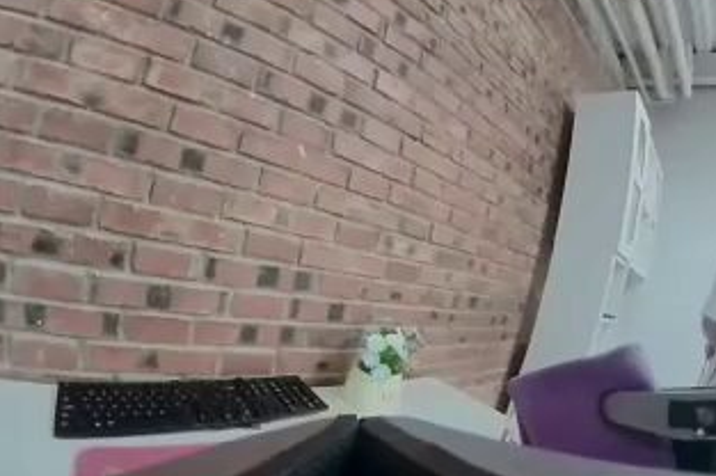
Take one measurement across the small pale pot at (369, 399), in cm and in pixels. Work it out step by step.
Actual size ≈ 12.1 cm
Edge pixels: (344, 391), (401, 391)
Size in the image = 401 − 344 = 57 px
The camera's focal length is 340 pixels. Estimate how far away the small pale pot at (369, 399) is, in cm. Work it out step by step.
Distance = focal length × actual size ÷ size in the image = 340 × 12.1 ÷ 57 = 72.2 cm
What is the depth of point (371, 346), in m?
0.641
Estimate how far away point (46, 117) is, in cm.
38.1
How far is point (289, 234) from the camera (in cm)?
66.3
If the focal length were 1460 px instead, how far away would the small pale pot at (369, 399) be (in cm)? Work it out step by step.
Distance = focal length × actual size ÷ size in the image = 1460 × 12.1 ÷ 57 = 309.9 cm
